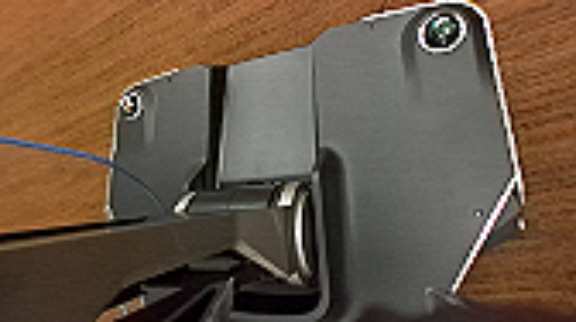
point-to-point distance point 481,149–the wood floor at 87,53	1102 mm
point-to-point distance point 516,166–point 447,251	126 mm
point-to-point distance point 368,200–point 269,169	165 mm
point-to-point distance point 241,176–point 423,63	315 mm
